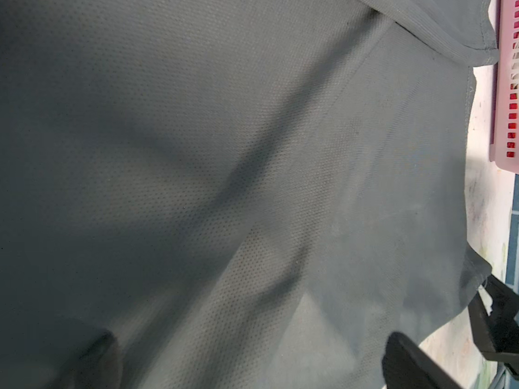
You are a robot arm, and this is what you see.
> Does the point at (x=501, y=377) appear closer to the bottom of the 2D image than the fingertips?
Yes.
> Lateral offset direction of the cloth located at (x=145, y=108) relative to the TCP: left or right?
Left.
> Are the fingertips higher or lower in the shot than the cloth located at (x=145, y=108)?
Lower.
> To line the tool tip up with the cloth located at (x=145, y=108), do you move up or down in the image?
Up.
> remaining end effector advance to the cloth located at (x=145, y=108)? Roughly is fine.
3 cm.
